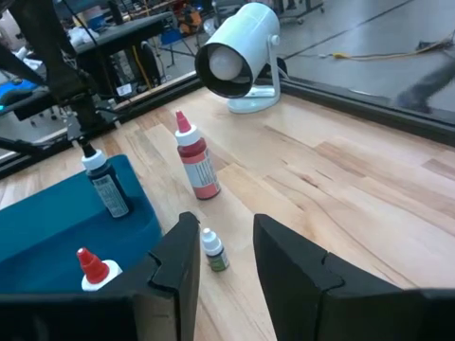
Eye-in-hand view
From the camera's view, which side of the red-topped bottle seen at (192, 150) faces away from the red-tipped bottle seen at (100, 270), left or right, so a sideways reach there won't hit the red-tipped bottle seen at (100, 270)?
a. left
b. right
b.
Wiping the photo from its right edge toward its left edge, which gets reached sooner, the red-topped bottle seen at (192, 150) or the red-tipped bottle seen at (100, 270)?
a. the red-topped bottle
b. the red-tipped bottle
a.
